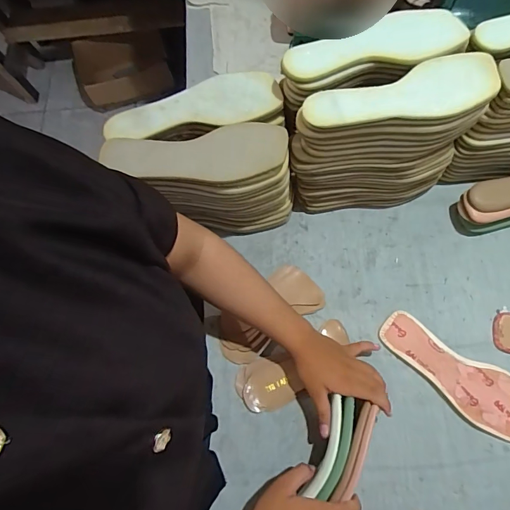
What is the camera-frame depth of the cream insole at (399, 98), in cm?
47.0
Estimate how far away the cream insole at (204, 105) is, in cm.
53.0
